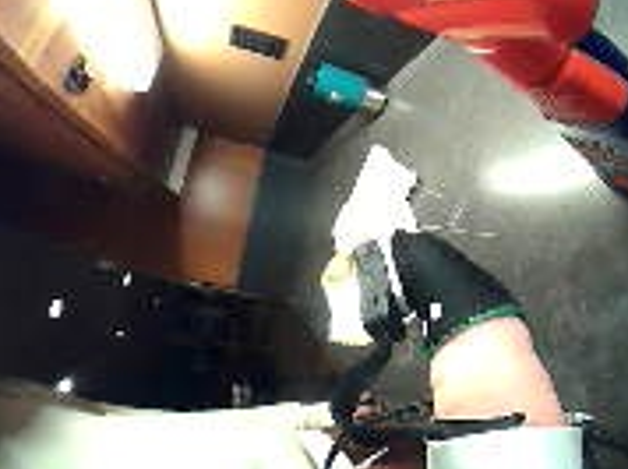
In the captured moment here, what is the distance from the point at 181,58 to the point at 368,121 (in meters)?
0.529

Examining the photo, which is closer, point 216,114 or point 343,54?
point 343,54

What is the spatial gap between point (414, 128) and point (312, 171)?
0.684 m

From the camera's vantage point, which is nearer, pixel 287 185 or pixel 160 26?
pixel 160 26

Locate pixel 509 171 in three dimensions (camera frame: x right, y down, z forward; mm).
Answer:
(218, -63, 255)

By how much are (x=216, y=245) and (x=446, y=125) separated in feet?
3.333

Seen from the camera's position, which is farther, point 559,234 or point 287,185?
point 287,185

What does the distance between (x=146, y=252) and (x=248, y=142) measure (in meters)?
0.655

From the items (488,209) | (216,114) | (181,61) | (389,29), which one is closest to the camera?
(488,209)

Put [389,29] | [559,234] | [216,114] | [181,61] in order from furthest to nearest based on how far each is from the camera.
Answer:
[216,114]
[181,61]
[389,29]
[559,234]

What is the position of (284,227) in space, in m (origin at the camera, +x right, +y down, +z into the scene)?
(-0.129, -0.029, 1.188)

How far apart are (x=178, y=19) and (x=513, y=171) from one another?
67.8 cm

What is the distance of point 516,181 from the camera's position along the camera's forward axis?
0.806 ft

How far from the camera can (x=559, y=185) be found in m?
0.197

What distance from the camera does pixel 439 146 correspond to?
37.8cm

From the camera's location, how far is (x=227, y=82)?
0.689 m

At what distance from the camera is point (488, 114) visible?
0.288 metres

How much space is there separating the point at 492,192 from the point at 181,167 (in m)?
1.154

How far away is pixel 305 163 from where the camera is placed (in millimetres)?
1227

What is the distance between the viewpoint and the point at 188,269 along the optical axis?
3.656 ft

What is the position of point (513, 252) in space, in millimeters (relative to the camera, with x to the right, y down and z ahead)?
(204, 25, 243)

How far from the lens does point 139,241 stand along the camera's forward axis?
106.4cm

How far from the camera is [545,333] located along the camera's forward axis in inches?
7.70
